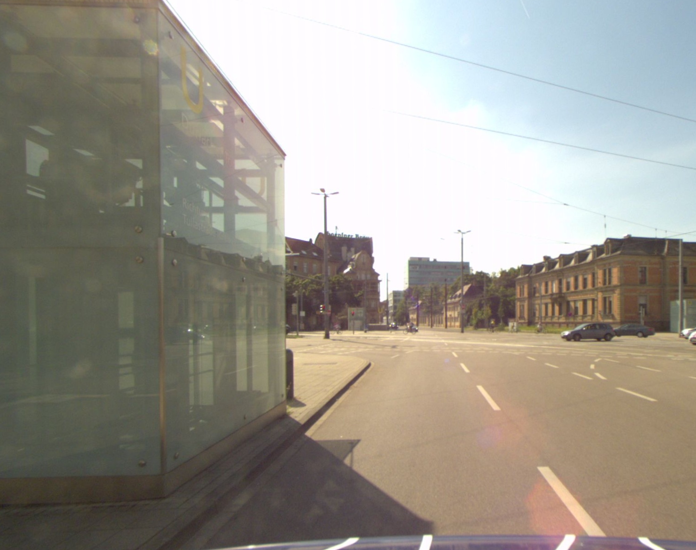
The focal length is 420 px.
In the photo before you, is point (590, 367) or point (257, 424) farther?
point (590, 367)

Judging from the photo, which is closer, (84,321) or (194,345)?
(84,321)

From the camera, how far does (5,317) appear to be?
3.91 meters

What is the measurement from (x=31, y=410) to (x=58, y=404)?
0.20 m

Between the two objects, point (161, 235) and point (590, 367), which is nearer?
point (161, 235)

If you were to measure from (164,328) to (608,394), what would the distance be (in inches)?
340

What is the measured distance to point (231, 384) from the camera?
5103 millimetres

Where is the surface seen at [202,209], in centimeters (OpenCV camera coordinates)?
(-135, -61, 463)

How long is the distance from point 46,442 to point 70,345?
31.1 inches

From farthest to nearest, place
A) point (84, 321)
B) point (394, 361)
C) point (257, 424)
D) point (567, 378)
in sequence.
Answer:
point (394, 361), point (567, 378), point (257, 424), point (84, 321)

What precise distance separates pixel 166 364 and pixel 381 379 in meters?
9.22

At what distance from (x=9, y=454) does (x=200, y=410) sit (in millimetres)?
1353

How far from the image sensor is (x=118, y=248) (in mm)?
3831

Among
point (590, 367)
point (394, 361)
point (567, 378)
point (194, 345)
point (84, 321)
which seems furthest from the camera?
point (394, 361)

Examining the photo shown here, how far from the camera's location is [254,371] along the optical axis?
580 centimetres

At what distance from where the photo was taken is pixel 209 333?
15.3ft

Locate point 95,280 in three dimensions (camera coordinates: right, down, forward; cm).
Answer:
(-193, 8, 382)

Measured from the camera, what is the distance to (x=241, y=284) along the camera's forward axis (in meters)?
5.49

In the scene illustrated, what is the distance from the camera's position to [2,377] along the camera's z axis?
3870 mm

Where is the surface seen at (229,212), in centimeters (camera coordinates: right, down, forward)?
(-126, -67, 530)

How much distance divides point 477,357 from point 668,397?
11.2 metres

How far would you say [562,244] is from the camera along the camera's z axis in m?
19.1

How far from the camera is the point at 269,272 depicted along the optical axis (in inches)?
255
